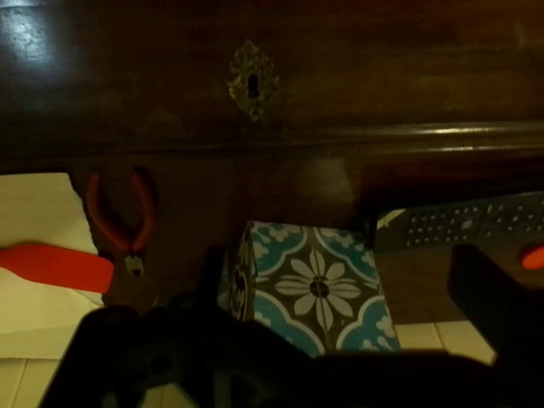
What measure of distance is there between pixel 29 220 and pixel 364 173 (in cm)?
25.9

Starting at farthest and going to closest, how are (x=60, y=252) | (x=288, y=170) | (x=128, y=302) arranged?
(x=128, y=302)
(x=60, y=252)
(x=288, y=170)

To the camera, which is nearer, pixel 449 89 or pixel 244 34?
pixel 244 34

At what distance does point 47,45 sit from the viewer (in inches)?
9.02

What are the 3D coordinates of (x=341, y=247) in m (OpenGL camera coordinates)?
(0.057, -0.036, -0.339)

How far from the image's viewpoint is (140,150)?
283mm

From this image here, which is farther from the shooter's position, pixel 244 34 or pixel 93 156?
pixel 93 156

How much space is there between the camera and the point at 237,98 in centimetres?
26.2

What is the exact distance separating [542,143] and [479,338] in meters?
0.282

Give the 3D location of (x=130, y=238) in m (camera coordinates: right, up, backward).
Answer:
(-0.116, -0.028, -0.338)

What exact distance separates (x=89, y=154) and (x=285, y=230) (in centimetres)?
15.7

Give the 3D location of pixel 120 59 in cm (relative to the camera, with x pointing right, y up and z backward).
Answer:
(-8.7, 8.3, -23.7)

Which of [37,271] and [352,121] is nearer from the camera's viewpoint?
[352,121]

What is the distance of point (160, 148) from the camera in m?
0.282

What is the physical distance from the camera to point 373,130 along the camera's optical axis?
0.286 meters

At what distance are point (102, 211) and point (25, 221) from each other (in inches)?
2.50

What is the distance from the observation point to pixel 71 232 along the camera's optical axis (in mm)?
332

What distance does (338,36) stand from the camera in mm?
240

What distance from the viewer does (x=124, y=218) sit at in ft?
1.074

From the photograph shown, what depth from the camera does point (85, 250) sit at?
13.82 inches

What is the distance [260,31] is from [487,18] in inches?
5.14

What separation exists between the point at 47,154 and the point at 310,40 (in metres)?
0.188

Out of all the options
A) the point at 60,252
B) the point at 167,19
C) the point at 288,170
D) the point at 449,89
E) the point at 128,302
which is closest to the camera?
the point at 167,19
